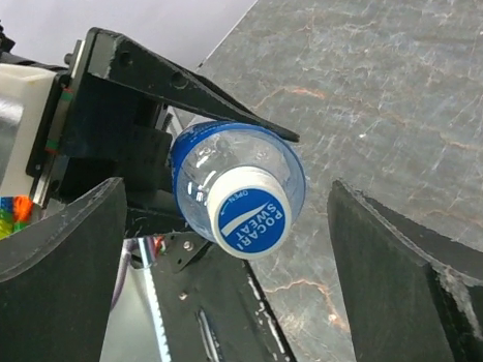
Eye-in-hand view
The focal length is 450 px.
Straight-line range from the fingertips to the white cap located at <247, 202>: 1.4 centimetres.
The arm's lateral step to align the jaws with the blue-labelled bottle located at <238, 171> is 0.4 centimetres to the right.
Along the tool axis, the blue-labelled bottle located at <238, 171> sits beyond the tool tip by 1.7 centimetres.
